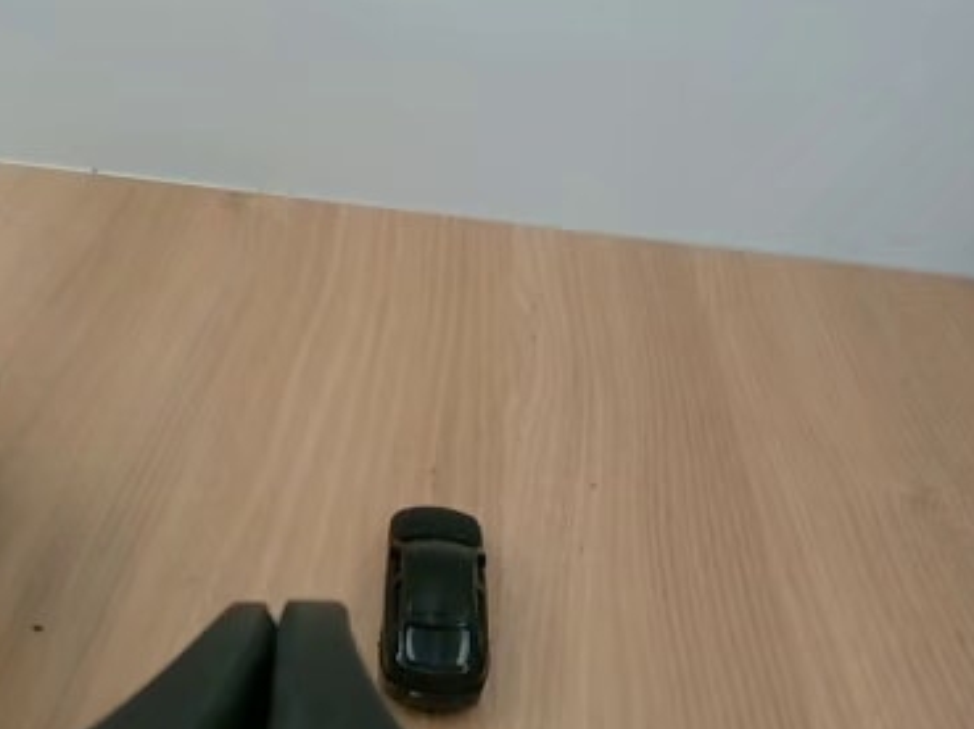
the small black toy car grasp width (inches)	1.0
the small black toy car depth from viewpoint (inches)	10.2
